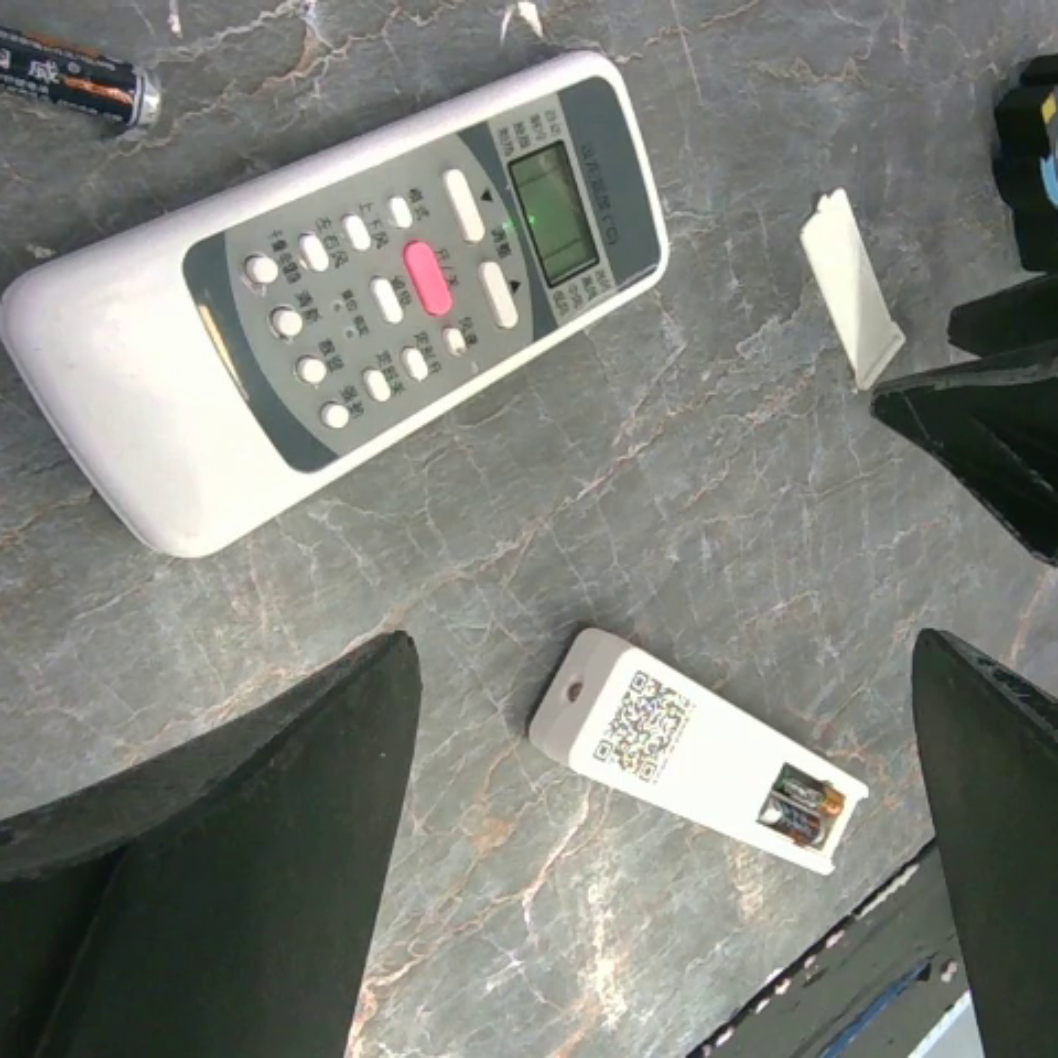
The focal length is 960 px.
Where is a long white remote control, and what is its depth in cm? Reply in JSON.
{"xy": [241, 342], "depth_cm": 16.5}
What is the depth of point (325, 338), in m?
0.18
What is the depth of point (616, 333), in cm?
24.5
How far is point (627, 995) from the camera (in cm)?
30.8
